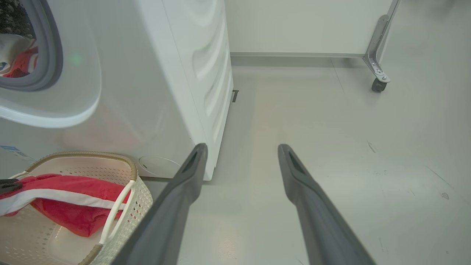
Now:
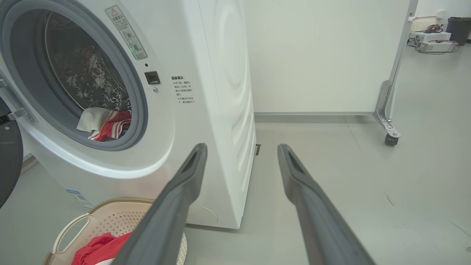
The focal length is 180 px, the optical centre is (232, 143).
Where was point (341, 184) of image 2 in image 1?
[323, 132]
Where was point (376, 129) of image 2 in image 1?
[364, 74]
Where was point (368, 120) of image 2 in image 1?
[356, 64]
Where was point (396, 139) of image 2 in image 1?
[385, 84]
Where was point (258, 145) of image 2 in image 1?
[235, 91]
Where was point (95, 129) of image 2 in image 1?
[5, 62]
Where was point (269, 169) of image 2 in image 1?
[246, 117]
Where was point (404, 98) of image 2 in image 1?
[396, 41]
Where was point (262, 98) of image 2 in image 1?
[239, 31]
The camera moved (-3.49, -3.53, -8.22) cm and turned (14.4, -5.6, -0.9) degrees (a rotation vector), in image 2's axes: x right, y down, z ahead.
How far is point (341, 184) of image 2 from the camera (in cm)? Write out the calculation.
Match in image 1: (323, 132)
Lens distortion: small
Without the rotation = (323, 132) rotated by (-14.4, 5.6, 0.9) degrees = (348, 180)
Parallax in x = 348 - 341 = 7 px, too small to triangulate
Depth by eye ~ 64.1 cm
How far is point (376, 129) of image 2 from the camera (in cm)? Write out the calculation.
Match in image 1: (364, 74)
Lens distortion: small
Without the rotation = (364, 74) rotated by (-14.4, 5.6, 0.9) degrees = (384, 121)
Parallax in x = 384 - 376 = 8 px, too small to triangulate
Depth by eye ~ 85.7 cm
